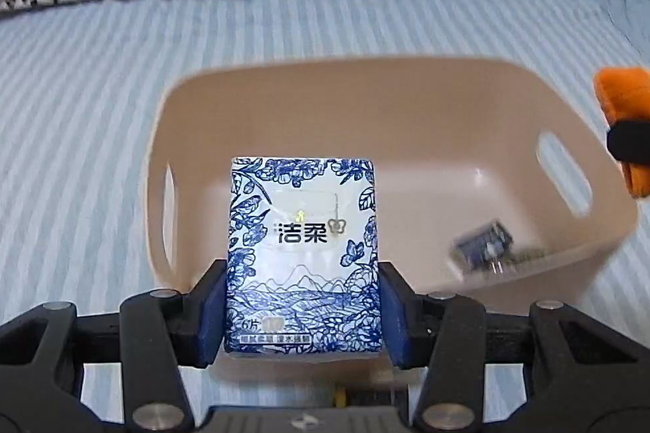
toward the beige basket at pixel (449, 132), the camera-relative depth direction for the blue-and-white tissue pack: farther
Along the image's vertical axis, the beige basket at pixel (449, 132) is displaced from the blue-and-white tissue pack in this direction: up.
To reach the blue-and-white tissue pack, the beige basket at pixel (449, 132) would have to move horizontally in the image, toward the left.
